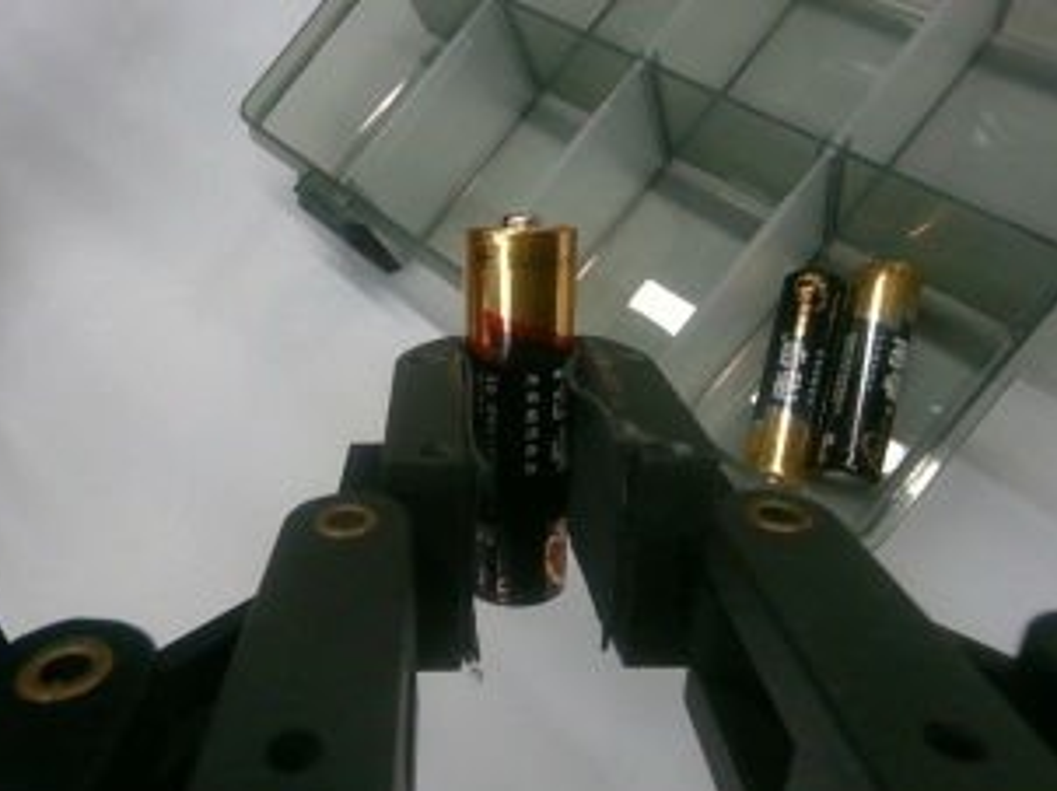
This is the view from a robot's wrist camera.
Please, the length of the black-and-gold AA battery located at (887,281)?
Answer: 4.8 centimetres end to end.
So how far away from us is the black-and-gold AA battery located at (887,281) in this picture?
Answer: Roughly 16.6 centimetres from the viewpoint.
